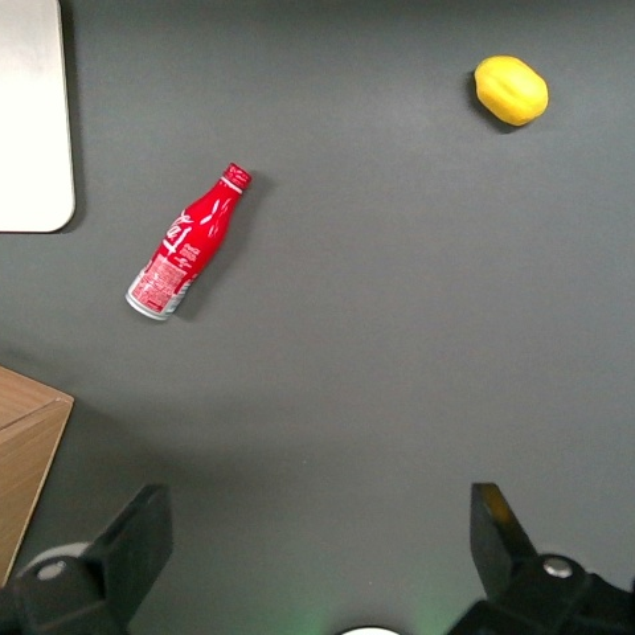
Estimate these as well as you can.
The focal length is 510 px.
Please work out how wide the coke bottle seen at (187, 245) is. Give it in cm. ~5.1cm
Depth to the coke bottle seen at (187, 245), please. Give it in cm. ~52.9cm
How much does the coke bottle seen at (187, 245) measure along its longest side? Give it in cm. ~18.9cm
